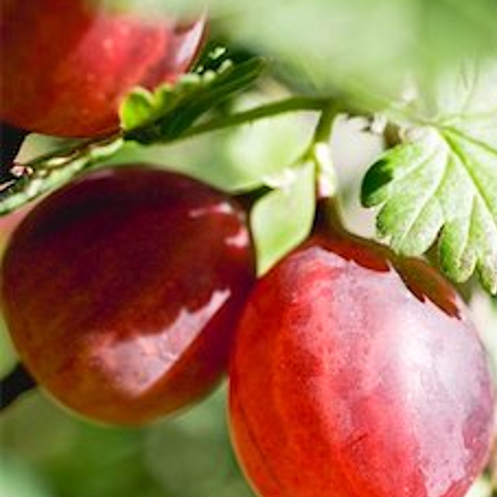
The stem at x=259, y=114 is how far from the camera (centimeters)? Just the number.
17.1

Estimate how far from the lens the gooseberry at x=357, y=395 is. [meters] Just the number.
0.158

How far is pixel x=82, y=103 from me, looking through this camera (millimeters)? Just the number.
152

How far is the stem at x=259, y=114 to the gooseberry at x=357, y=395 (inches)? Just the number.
0.9

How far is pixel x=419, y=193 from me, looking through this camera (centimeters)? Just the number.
16.7

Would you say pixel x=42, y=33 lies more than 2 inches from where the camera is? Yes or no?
Yes

